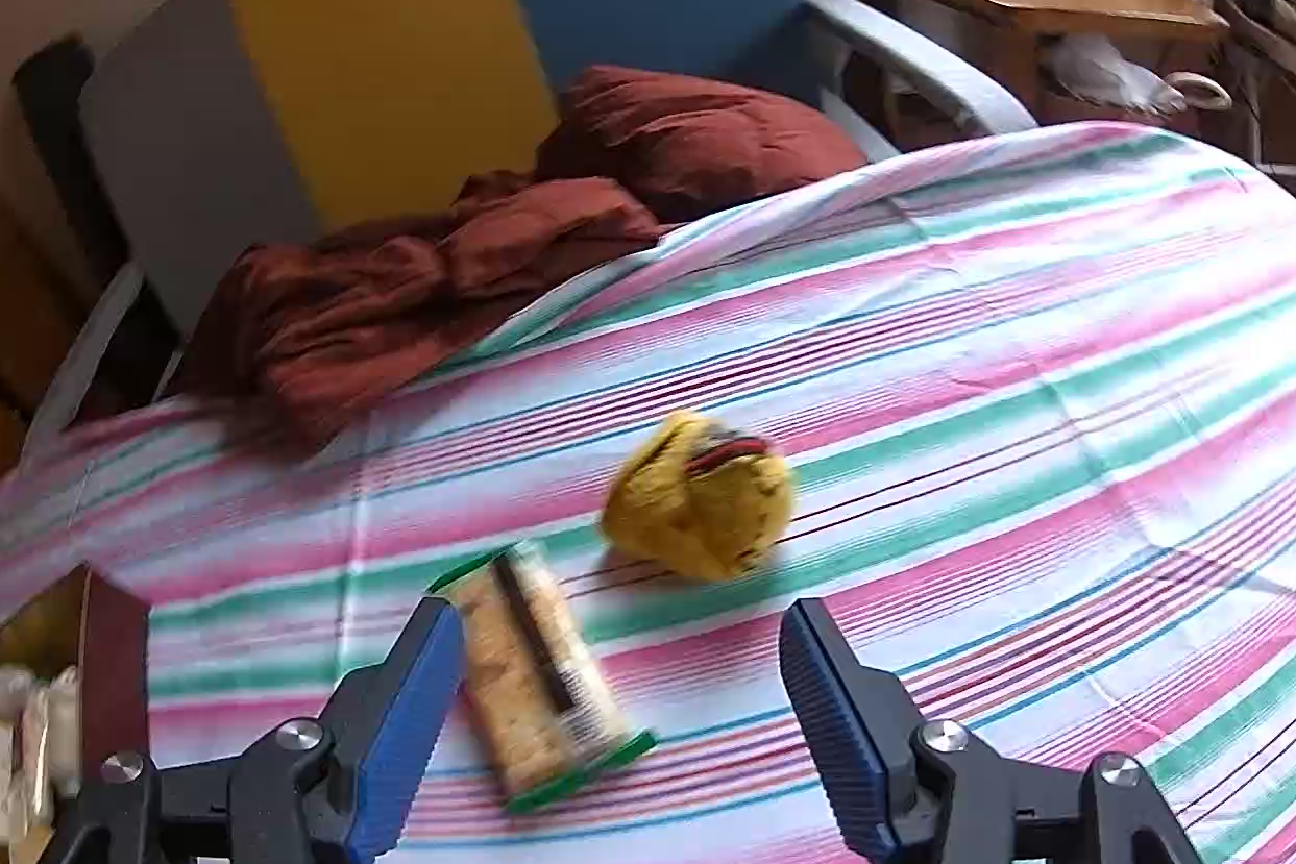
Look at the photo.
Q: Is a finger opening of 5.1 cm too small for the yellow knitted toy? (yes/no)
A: yes
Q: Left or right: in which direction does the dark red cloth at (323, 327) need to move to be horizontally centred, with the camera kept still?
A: right
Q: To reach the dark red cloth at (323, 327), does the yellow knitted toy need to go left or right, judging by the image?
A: left
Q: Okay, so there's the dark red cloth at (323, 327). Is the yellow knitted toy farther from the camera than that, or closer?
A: closer
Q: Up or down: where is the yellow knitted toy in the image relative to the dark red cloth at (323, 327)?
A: down
